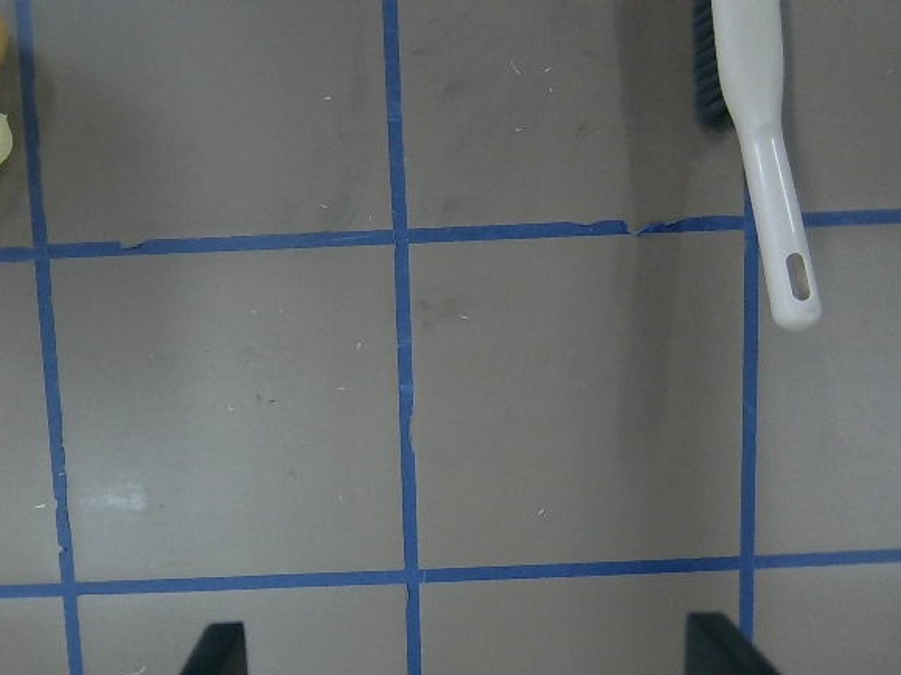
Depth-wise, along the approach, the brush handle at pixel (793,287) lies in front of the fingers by 26.1 cm.
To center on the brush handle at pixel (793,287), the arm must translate right.
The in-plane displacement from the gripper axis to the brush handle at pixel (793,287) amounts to 20.5 cm right and 8.1 cm up.
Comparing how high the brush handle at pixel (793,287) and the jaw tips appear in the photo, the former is higher.
